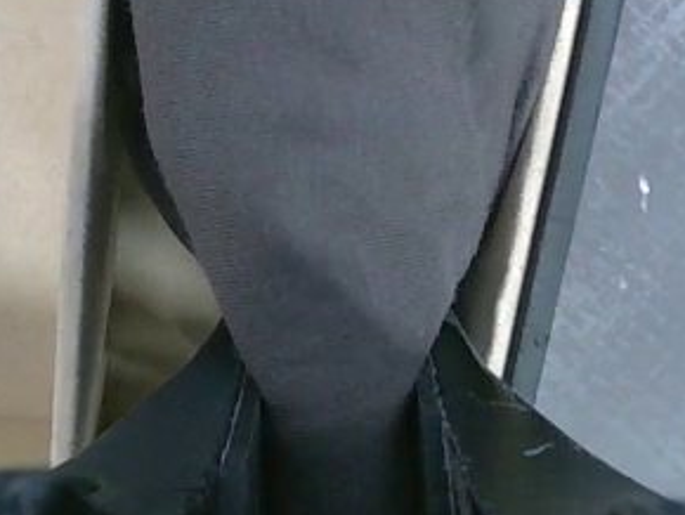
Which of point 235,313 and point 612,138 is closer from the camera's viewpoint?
point 235,313

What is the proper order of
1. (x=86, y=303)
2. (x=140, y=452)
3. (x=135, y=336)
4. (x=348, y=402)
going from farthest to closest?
(x=135, y=336), (x=86, y=303), (x=348, y=402), (x=140, y=452)

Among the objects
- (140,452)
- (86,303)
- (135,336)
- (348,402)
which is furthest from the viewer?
(135,336)

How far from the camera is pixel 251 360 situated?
0.11m

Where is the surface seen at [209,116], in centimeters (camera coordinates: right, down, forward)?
(-1.5, -1.5, 10.0)

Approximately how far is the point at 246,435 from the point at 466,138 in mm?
43

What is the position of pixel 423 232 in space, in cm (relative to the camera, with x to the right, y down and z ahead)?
(0.9, -0.3, 10.7)

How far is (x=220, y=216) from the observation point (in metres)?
0.10

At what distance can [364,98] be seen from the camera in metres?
0.10

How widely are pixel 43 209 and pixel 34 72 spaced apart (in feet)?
0.08

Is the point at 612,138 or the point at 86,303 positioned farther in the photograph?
the point at 612,138

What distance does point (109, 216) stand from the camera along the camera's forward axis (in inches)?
5.53

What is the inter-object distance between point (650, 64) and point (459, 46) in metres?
0.08

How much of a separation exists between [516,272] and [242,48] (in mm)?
50

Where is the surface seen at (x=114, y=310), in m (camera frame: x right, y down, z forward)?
(-0.040, 0.009, 0.164)

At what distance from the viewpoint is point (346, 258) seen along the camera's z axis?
0.10m

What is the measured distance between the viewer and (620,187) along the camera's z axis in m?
0.18

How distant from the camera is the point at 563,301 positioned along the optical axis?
183mm

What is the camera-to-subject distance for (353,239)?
103mm

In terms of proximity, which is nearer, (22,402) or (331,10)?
(331,10)

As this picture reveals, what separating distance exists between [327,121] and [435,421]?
0.111 feet

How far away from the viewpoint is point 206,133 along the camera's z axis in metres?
0.10

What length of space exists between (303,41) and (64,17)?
0.213ft
